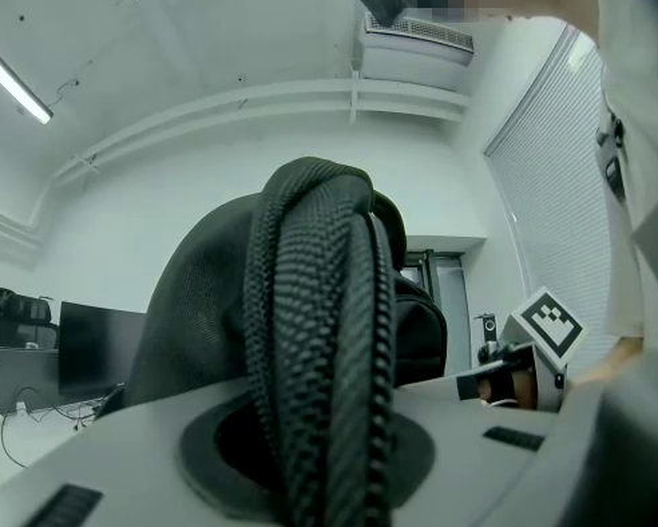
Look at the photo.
I'd like the distance from the camera to the woven strap near [310, 336]. Give it in feet. Use a full sentence. In this image, the depth of the woven strap near [310, 336] is roughly 0.2 feet.
Measured from the camera, is the point at [157, 113] farther than the point at [122, 159]? (yes/no) No.
Please compute the straight-line distance between the point at [165, 181] and the woven strap near [310, 336]. Give it in feet. Use a full sentence. Between the point at [165, 181] and the woven strap near [310, 336], the distance is 7.3 feet.
Which has the lower depth value, the point at [165, 181] or the point at [108, 298]? Use a full sentence. In the depth comparison of the point at [165, 181] and the point at [108, 298], the closer one is the point at [108, 298].
What's the spatial distance between the point at [157, 113] and the point at [108, 298] (feet)? Use a full sentence. The distance from the point at [157, 113] to the point at [108, 298] is 5.5 feet.
How far does the point at [463, 337] lie from the point of view of this shot (feet)? Use a full sentence. Relative to the camera, the point at [463, 337] sits at a depth of 4.9 feet.
